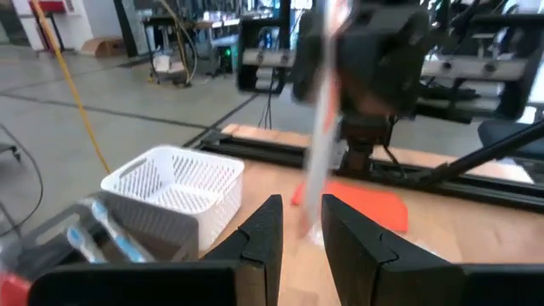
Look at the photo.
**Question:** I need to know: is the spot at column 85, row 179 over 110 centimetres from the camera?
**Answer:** Yep

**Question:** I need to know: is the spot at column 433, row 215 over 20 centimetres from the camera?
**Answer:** Yep

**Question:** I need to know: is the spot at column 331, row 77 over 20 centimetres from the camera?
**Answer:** Nope

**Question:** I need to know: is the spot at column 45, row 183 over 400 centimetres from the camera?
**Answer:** Nope

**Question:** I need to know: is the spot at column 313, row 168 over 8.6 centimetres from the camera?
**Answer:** Yep

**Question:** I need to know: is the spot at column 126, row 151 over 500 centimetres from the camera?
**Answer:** Nope

